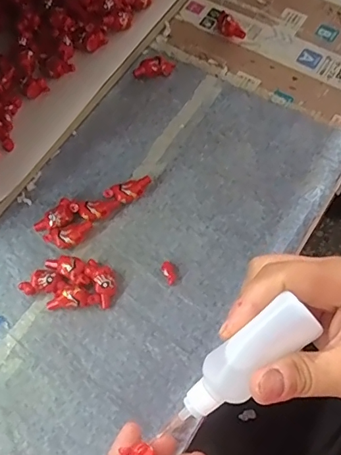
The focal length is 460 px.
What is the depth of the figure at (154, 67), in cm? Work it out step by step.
Edges: (133, 70), (175, 66)
True size ≈ 3.9 cm
Size in the image = √((175 - 133)² + (70 - 66)²) = 42 px
Depth = focal length · true size / size in the image = 460 · 3.9 / 42 = 42.7 cm
